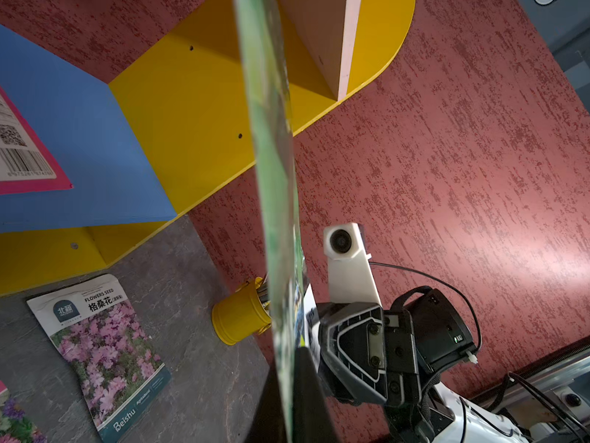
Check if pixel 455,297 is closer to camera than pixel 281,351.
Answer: No
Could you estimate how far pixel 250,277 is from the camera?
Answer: 70.3 cm
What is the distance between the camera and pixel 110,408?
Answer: 27.4 cm
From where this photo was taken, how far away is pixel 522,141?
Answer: 59.7 cm
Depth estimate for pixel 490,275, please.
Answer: 62.4 cm
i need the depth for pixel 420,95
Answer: 62.0 cm
